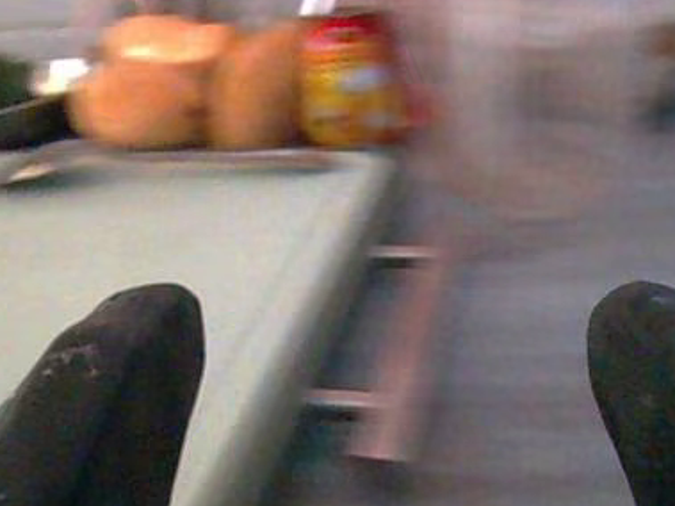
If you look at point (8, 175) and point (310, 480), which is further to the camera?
point (8, 175)

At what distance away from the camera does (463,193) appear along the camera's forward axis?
0.343 meters

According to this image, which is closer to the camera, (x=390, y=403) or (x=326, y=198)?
(x=390, y=403)

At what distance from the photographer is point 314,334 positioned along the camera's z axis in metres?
0.226

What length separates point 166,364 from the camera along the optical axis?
0.086 metres

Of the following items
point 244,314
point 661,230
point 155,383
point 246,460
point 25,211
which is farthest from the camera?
point 25,211

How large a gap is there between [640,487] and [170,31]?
45.2 centimetres

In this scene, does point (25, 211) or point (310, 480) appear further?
point (25, 211)

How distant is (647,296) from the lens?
91 mm

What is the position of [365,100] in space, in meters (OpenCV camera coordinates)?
(0.015, -0.080, 0.385)

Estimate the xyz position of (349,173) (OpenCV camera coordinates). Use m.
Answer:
(0.006, -0.036, 0.335)

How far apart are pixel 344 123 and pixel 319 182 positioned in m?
0.070

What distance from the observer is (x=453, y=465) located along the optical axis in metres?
0.192

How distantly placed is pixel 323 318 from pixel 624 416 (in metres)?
0.153

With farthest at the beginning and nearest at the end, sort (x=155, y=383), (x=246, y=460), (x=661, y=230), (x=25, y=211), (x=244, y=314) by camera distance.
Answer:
(x=25, y=211) → (x=661, y=230) → (x=244, y=314) → (x=246, y=460) → (x=155, y=383)

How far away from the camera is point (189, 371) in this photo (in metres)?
0.097

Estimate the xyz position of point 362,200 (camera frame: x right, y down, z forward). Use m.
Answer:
(0.011, -0.022, 0.308)

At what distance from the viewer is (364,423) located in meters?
0.195

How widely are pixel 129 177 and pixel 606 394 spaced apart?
0.302 meters

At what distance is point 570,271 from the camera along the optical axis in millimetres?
270

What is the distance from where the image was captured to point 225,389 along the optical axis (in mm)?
204

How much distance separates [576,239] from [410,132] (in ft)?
0.453

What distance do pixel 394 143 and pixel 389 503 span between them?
248 millimetres
